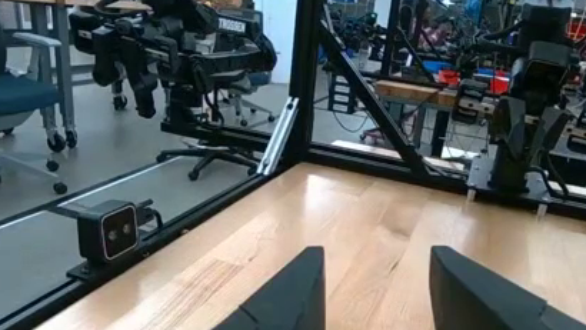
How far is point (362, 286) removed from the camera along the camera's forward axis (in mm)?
437

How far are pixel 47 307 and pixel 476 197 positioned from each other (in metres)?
0.59

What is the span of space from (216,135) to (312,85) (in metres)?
0.21

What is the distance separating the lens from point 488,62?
662mm

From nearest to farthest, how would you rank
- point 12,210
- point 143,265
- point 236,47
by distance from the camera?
point 143,265 < point 236,47 < point 12,210

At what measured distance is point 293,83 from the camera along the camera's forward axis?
2.614ft

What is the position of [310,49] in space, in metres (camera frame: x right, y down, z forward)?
(0.032, -0.189, 0.775)

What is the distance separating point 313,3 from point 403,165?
302 mm

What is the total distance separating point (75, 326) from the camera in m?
0.37

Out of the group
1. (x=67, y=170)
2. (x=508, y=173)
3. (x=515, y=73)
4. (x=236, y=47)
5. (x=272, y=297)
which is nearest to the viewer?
(x=272, y=297)

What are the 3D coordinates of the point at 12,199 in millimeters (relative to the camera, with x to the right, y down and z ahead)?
(-1502, 190, 2640)

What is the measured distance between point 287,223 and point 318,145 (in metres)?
0.30

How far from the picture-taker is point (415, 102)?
197.2 cm

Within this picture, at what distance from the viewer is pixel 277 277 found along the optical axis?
0.276 ft

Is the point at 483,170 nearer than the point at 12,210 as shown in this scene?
Yes

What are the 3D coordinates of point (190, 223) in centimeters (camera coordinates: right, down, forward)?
(-11.7, 6.9, 54.9)

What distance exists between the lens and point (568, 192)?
2.243 feet

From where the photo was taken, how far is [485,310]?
0.07 meters

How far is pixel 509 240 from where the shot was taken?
569mm

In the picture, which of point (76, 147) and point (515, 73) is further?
point (76, 147)

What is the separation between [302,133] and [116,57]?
0.34m

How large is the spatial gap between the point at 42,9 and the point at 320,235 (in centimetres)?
320.6

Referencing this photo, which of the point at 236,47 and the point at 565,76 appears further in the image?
the point at 236,47
